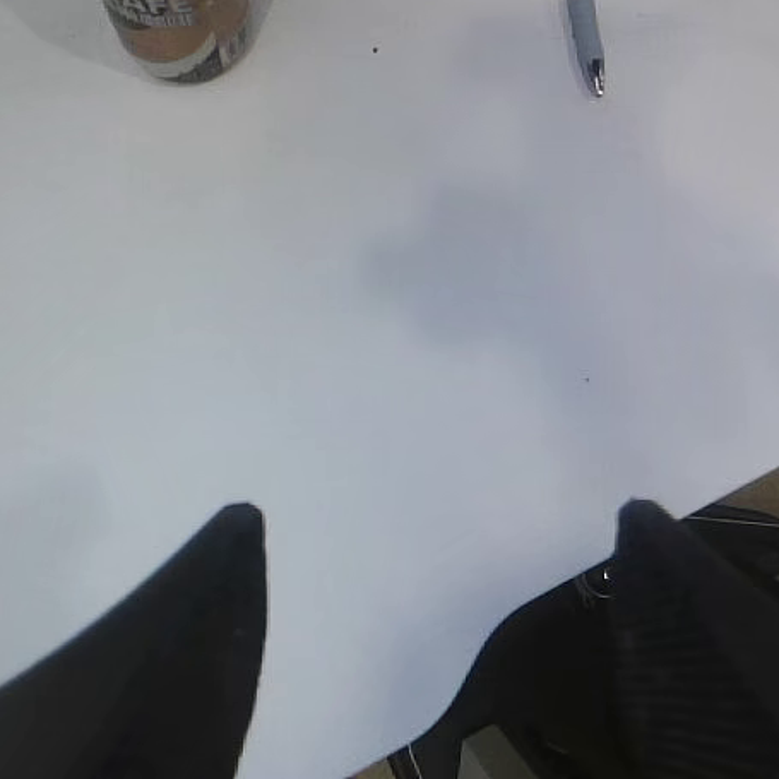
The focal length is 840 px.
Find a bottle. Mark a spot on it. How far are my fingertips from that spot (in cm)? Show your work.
Where the fingertips would meet: at (442, 561), depth ≈ 12.0 cm
Bottle: at (178, 9), depth ≈ 32.0 cm
Forward = object depth - fingertip depth = 32.0 - 12.0 = 20.0 cm
Right of the fingertips ≈ -9.6 cm
Down from the fingertips ≈ -15.6 cm
Distance = √(forward² + right² + down²) = √(20.0² + (-9.6)² + (-15.6)²) = 27.1 cm
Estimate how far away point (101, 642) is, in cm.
8.2
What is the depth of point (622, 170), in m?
0.390
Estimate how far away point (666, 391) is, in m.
0.368
